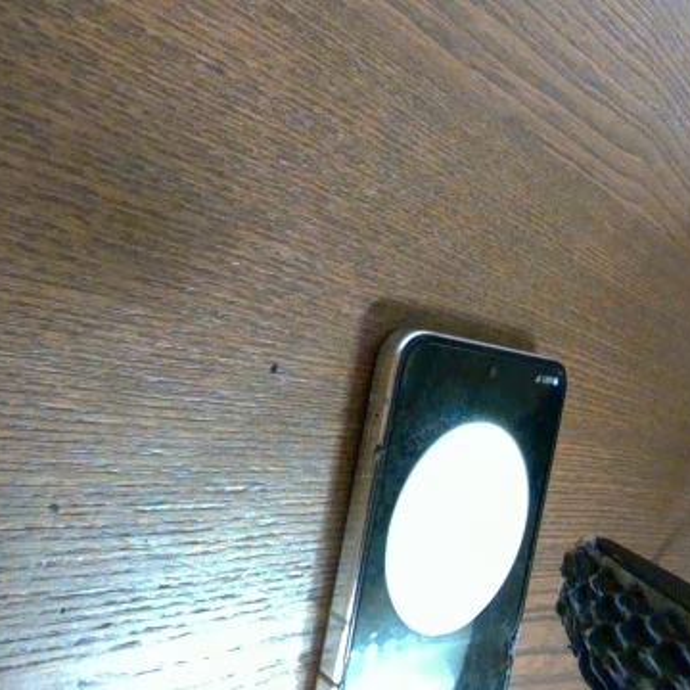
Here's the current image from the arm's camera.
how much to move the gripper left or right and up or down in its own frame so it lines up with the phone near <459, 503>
Right 4.4 centimetres / down 3.3 centimetres
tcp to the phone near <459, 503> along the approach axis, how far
Around 5.3 centimetres
